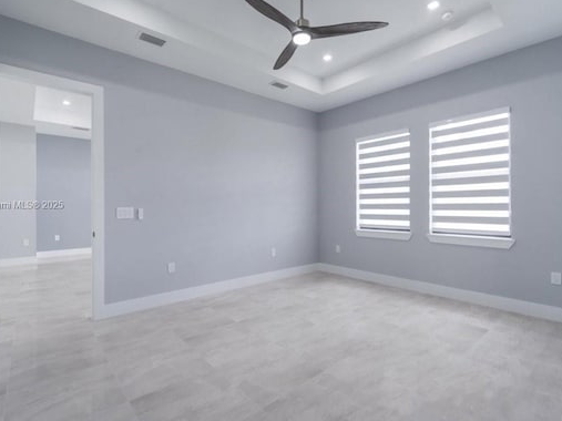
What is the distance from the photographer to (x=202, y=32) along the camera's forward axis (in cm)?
360

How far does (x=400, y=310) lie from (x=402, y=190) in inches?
71.5

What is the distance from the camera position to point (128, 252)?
370cm

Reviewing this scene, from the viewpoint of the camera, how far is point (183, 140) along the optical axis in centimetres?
419

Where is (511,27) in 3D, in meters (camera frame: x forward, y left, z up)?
(3.19, -2.28, 1.81)

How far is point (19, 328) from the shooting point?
3261 mm

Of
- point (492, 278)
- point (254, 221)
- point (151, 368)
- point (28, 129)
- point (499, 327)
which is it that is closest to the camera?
point (151, 368)

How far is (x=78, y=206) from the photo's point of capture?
814 cm

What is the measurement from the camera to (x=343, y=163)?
554cm

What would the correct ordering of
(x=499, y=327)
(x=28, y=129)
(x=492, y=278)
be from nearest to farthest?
(x=499, y=327)
(x=492, y=278)
(x=28, y=129)

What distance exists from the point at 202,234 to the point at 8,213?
532cm

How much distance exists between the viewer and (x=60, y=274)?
5.86 meters

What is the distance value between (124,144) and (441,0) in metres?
3.65

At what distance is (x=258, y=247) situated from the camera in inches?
199

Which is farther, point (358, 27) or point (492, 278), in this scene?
point (492, 278)

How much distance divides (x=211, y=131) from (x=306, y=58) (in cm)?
162

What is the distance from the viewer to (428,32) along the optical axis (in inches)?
148

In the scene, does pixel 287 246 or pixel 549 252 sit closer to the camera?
pixel 549 252

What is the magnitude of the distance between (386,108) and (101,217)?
4158mm

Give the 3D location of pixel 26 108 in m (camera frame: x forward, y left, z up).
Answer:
(5.84, 4.69, 1.89)

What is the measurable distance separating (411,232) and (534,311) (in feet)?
5.23

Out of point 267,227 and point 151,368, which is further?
point 267,227

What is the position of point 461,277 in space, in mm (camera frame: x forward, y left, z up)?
(4106, -2273, -842)
